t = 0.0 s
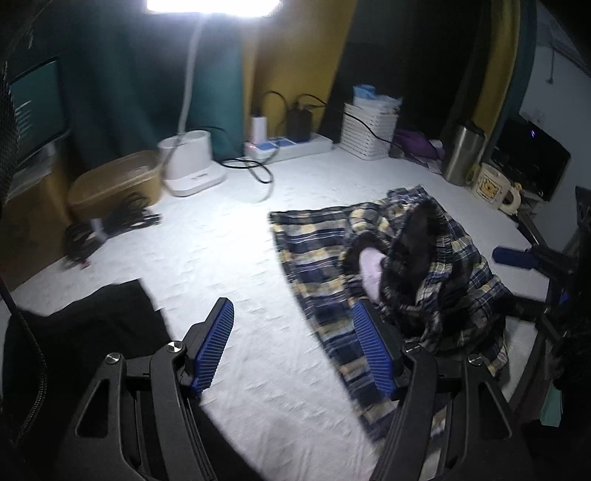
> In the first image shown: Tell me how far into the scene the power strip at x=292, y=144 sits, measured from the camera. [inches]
16.0 inches
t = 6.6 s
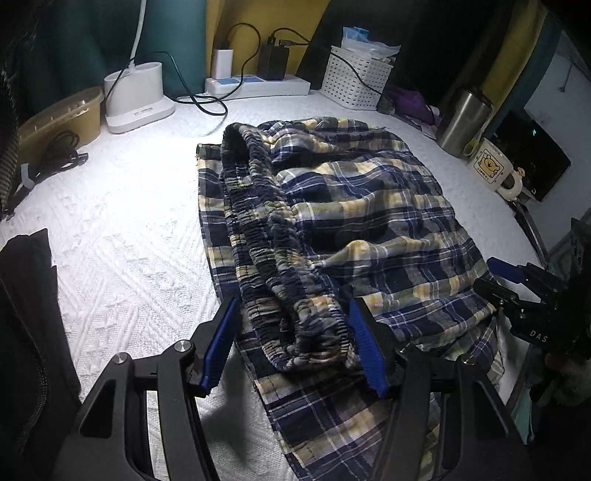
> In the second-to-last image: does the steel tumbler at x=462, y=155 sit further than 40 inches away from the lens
no
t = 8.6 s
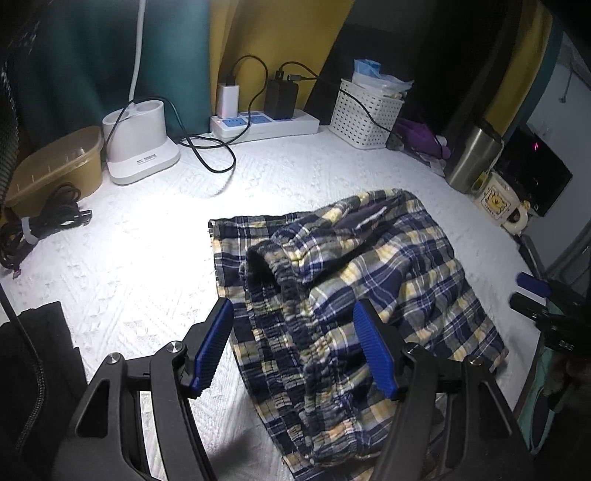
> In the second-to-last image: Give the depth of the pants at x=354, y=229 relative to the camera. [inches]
5.0 inches
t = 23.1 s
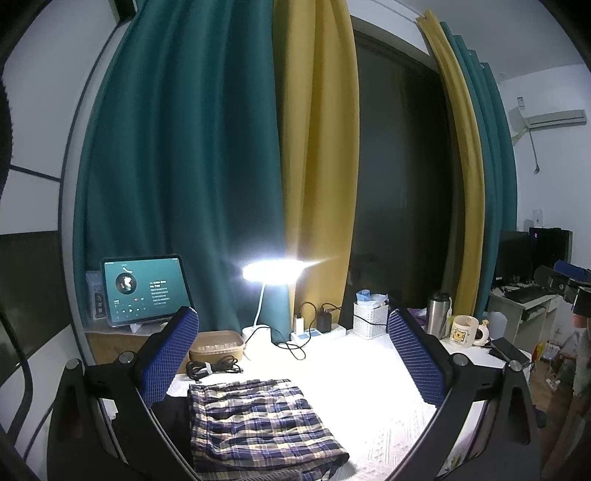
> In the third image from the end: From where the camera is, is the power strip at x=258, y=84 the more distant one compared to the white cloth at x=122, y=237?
yes
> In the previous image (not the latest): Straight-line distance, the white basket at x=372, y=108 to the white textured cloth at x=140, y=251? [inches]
14.5 inches
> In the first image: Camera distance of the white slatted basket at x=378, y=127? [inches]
15.5 inches
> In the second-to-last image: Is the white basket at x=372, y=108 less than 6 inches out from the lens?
no
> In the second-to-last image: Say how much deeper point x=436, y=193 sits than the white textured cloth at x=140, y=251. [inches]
6.8 inches
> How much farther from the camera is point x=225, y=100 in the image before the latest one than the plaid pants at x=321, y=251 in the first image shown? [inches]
1.6 inches
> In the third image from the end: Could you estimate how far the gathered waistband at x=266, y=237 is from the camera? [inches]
4.5 inches
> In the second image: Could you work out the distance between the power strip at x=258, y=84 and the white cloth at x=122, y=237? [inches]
12.0 inches
